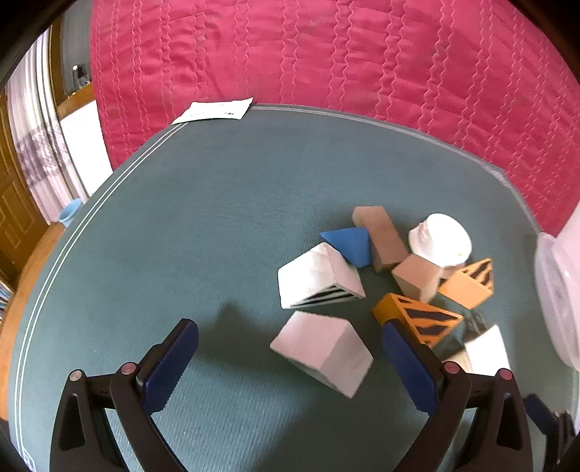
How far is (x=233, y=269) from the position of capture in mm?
158

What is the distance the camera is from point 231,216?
0.19 meters

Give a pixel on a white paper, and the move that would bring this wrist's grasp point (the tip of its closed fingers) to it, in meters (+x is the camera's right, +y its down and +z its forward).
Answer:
(214, 111), offset (-0.151, -0.315, 0.223)

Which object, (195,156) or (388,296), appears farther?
(195,156)

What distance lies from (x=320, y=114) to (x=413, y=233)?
1.012ft

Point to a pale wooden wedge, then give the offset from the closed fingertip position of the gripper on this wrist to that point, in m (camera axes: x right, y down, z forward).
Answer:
(323,349), offset (0.016, 0.011, -0.029)

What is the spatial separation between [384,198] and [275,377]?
0.20 meters

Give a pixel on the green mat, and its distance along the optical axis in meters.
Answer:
[181, 236], 0.174 meters

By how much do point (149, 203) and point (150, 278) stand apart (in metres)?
0.10

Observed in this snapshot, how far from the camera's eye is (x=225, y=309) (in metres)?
0.14

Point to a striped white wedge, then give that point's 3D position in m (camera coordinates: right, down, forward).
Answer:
[319,280], at (0.016, 0.015, 0.129)

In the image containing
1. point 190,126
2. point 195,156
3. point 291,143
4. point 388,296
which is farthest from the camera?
point 190,126

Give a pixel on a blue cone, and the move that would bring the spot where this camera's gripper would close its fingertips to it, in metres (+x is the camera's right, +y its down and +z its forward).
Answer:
(350,245), offset (0.042, -0.041, 0.023)

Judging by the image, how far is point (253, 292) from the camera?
148 millimetres

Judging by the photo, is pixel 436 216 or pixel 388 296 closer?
pixel 388 296

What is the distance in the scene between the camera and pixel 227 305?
14.1 centimetres

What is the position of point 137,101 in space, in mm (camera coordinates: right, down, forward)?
(-417, -415, 387)

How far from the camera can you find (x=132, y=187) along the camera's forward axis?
0.719ft

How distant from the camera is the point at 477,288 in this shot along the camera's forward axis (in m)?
0.12

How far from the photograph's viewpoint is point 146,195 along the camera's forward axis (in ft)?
0.69

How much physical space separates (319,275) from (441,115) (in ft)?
1.56

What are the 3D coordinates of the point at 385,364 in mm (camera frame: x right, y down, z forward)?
(59, 69, 120)
